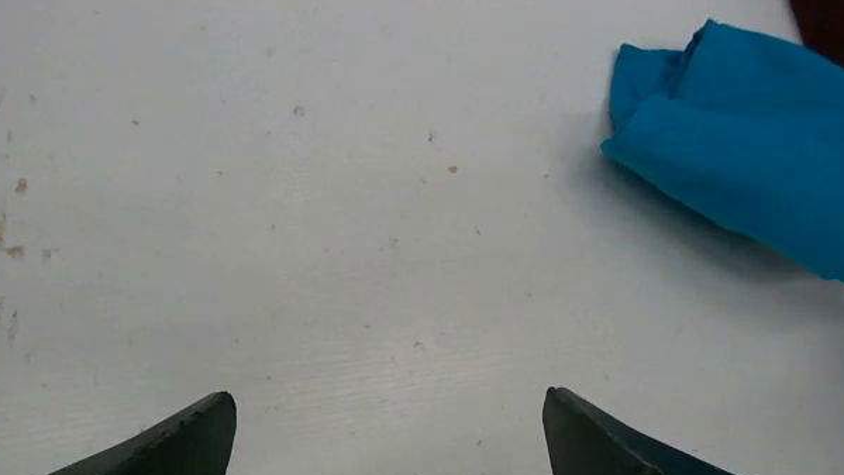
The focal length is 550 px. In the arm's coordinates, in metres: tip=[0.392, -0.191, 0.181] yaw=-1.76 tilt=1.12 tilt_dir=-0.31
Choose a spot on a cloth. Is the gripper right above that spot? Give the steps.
Cloth: at (741, 123)
Spot straight below the gripper: (328, 429)
Offset right in the picture ≈ 0.258 m
Offset up in the picture ≈ 0.199 m
Picture right, in the arm's axes = (cos(yaw), sin(yaw)) = (cos(-1.76), sin(-1.76)) = (-0.188, -0.982)
Picture up, in the arm's axes = (-sin(yaw), cos(yaw)) = (0.982, -0.188)
Move = offset right · picture right + offset up · picture up = 0.258 · (-0.188, -0.982) + 0.199 · (0.982, -0.188) = (0.147, -0.291) m
Goal = tip + move = (0.392, -0.191) + (0.147, -0.291) = (0.539, -0.482) m
Distance to move = √(0.147² + (-0.291)²) = 0.326 m
Lined up (within 0.02 m)? 0.326 ≥ 0.02, so no
